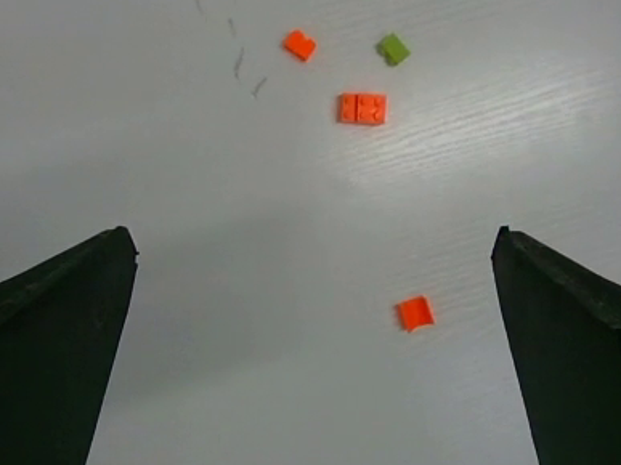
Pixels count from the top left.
Spatially speaking, is the gripper on the right-hand side of the green lego @ (392, 48)? Answer yes or no. no
Is the orange lego @ (299, 44) within 10 cm of the gripper fingertips along a straight line? Answer yes or no. no
